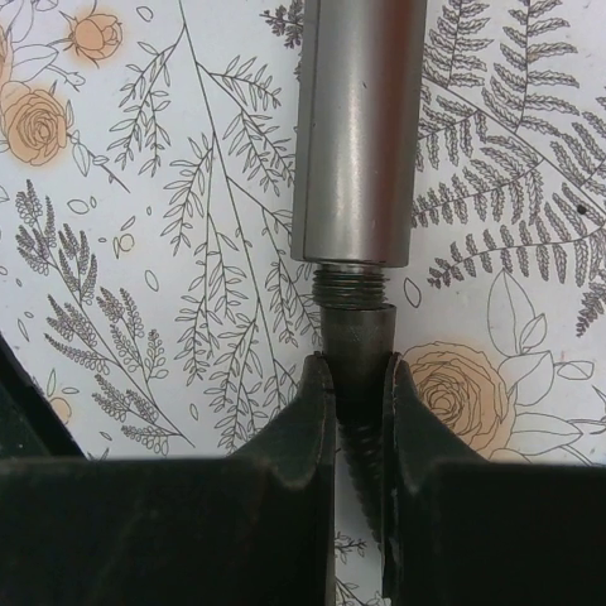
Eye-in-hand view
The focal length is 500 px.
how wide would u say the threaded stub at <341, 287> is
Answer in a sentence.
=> Measured across, the threaded stub at <341, 287> comes to 11 mm.
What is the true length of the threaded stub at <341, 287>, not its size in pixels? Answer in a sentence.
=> Measured end to end, the threaded stub at <341, 287> is approximately 19 mm.
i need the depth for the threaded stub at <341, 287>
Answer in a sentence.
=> From where the picture was taken, the threaded stub at <341, 287> is about 128 mm away.
